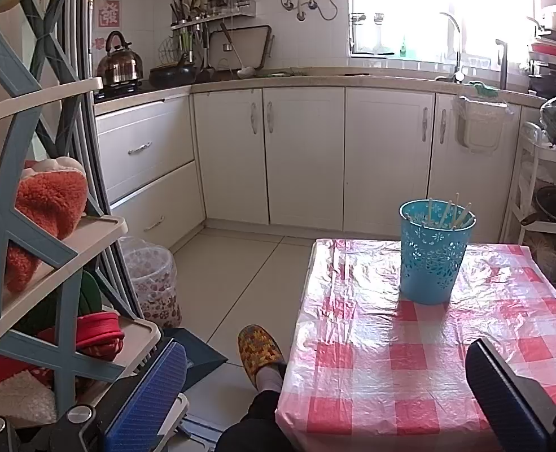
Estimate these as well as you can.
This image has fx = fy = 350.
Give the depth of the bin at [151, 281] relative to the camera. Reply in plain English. In this image, the depth of the bin at [151, 281] is roughly 103.5 cm.
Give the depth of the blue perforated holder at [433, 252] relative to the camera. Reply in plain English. In this image, the depth of the blue perforated holder at [433, 252] is roughly 51.1 cm.
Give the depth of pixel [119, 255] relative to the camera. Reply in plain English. In this image, the depth of pixel [119, 255] is roughly 61.8 cm.
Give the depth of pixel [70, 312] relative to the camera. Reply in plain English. In this image, the depth of pixel [70, 312] is roughly 29.4 cm.
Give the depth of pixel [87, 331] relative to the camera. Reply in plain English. In this image, the depth of pixel [87, 331] is roughly 31.8 cm.
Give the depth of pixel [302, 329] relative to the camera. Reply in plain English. In this image, the depth of pixel [302, 329] is roughly 52.7 cm.
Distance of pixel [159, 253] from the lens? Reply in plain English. Measured from the camera, pixel [159, 253] is 114.8 cm away.
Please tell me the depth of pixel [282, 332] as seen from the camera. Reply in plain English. The picture puts pixel [282, 332] at a depth of 114.3 cm.
